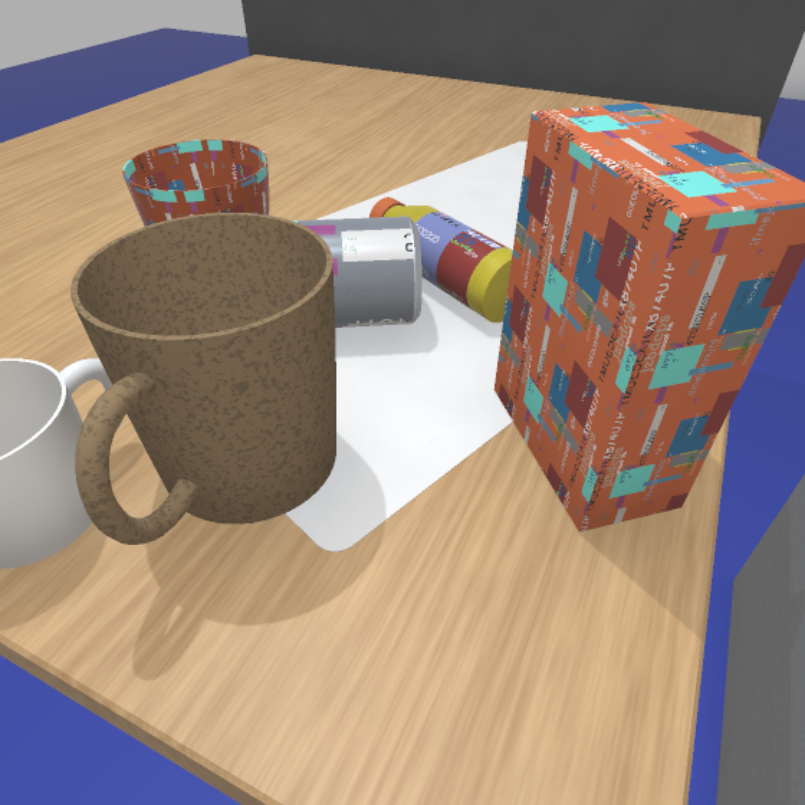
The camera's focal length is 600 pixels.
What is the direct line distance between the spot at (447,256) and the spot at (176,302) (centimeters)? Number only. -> 18
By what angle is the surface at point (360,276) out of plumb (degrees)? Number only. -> 26
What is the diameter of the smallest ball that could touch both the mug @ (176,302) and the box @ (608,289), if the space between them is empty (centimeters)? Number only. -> 9
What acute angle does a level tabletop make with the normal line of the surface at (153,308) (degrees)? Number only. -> 3
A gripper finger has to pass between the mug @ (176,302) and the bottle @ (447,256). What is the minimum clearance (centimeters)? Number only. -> 12
